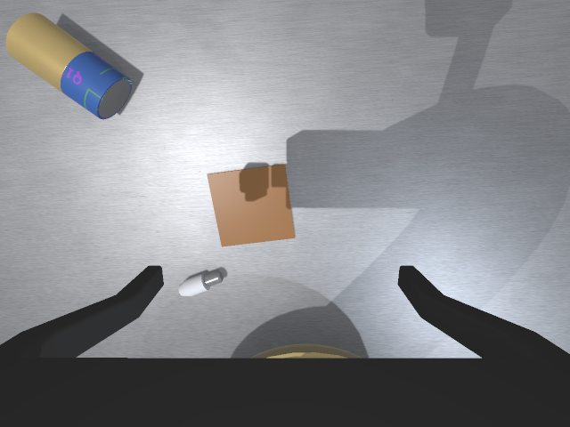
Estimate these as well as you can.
Depth of the plug near 199,284 from the viewer? Use a full sentence. The estimated depth of the plug near 199,284 from the camera is 10.0 inches.
From where the camera stands, is point 331,302 or point 367,142 closer? Use a full sentence. Point 331,302 and point 367,142 differ in depth, and the closer of them is point 367,142.
how much further back is the tile near 252,205 compared to the battery near 68,65
Use a full sentence. Along the optical axis, the tile near 252,205 is offset behind the battery near 68,65 by 2.2 inches.
Can you tell me whether point 492,266 or point 353,52 is closer to the camera? Use a full sentence. Of the two, point 492,266 and point 353,52, the one nearest the camera is point 353,52.
What distance separates point 36,260 from the camera? Tell me briefly. The camera sees point 36,260 at a depth of 10.5 inches.
Tell me the distance between the camera and point 221,102. Tell me briefly. Along the camera's viewing axis, point 221,102 is 9.0 inches out.
How far is the tile near 252,205 away from the plug near 199,284? Use a full sentence. Measured point to point, the tile near 252,205 and the plug near 199,284 are 3.0 inches apart.
